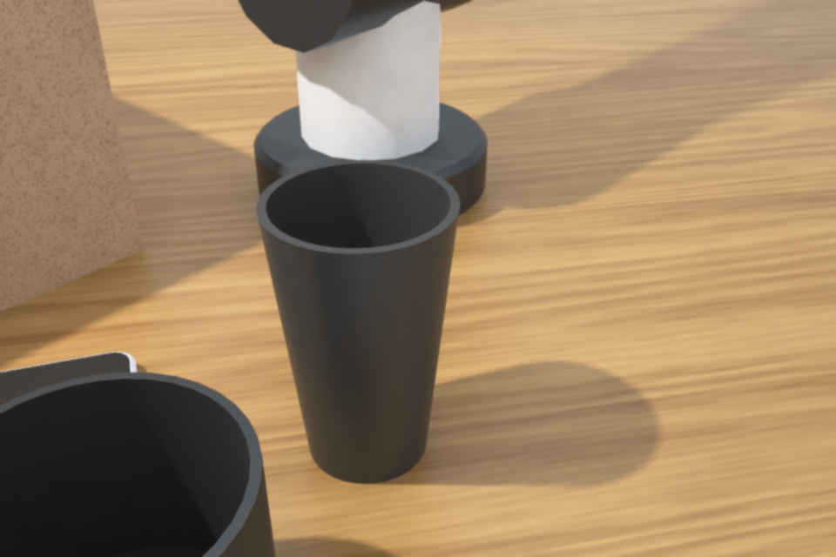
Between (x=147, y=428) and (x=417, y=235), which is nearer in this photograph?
(x=147, y=428)

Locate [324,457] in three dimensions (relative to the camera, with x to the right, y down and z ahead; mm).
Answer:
(-34, 65, 302)

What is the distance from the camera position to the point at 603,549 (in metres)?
0.279

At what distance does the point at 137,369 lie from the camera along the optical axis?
35.5 centimetres

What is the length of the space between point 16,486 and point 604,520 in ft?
0.621

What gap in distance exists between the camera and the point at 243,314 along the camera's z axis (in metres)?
0.395

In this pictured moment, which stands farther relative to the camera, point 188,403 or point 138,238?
point 138,238

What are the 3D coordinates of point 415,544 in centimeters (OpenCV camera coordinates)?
(-0.1, 9.0, 28.1)

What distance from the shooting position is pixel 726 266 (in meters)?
0.433

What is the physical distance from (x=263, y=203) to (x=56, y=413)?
0.088 meters

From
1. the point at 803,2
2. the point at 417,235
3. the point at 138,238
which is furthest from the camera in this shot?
the point at 803,2

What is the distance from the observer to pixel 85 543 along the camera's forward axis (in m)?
0.263

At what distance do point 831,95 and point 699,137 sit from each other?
0.154m

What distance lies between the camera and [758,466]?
312 millimetres

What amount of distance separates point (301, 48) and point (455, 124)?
0.121m

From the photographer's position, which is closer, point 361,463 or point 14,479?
point 14,479

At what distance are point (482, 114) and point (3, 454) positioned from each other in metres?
0.451

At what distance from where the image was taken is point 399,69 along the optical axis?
1.431ft

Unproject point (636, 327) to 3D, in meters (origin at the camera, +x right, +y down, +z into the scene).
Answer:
(0.102, 0.023, 0.387)

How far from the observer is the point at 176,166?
0.534 m

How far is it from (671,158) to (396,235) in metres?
0.309

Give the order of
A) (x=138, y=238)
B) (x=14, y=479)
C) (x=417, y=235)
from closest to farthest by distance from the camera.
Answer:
(x=14, y=479), (x=417, y=235), (x=138, y=238)

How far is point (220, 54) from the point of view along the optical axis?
2.401 ft
